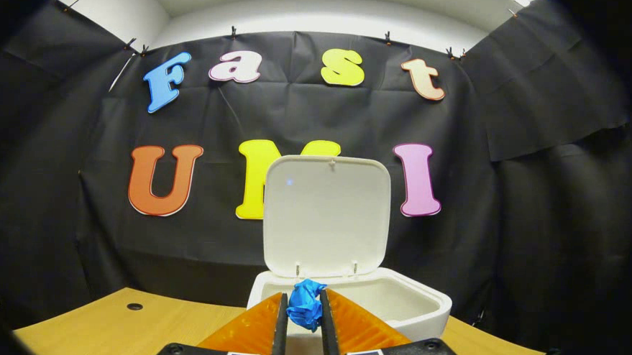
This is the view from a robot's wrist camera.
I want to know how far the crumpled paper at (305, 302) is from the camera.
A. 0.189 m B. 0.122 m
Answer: B
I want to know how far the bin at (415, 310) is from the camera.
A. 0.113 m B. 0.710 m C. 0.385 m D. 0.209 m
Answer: D
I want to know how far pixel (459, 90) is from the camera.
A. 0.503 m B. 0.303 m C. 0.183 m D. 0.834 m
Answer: D
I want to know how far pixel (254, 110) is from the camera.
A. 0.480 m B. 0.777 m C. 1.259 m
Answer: B
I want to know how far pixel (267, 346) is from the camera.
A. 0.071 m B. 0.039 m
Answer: A
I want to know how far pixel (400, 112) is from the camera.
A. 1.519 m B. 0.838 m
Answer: B
